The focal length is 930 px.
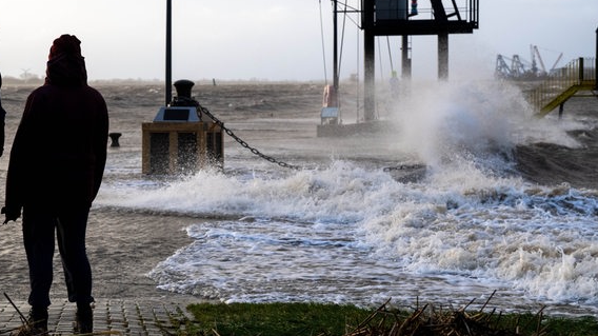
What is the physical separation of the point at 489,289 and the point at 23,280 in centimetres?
424

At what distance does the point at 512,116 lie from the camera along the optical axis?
111 feet

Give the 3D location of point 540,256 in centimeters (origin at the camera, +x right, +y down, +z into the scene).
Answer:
(250, 91, 974)

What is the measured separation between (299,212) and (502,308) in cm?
686

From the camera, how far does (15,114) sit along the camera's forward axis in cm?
5875

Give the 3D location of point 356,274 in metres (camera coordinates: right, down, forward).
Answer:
(0.56, 1.03, 9.10)

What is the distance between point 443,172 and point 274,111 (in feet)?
181

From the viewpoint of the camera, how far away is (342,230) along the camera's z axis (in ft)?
40.9

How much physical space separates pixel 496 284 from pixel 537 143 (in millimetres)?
25162

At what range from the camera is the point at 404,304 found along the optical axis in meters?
7.46

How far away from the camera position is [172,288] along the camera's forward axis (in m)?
8.14

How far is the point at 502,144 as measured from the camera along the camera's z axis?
28507 mm

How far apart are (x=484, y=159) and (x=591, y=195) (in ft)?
34.2

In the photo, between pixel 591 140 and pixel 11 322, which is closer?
pixel 11 322

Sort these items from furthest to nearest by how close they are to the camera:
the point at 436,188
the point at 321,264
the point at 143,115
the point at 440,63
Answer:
1. the point at 143,115
2. the point at 440,63
3. the point at 436,188
4. the point at 321,264

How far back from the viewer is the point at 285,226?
1263 cm

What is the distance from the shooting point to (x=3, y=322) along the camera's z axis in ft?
19.2

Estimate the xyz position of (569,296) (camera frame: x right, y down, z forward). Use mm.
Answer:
(2389, 1136, 8353)

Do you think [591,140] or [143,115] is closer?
[591,140]

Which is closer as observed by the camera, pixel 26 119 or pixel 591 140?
pixel 26 119

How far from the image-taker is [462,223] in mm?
12357

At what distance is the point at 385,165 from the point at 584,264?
45.6 feet

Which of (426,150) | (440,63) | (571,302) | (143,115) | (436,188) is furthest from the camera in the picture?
(143,115)
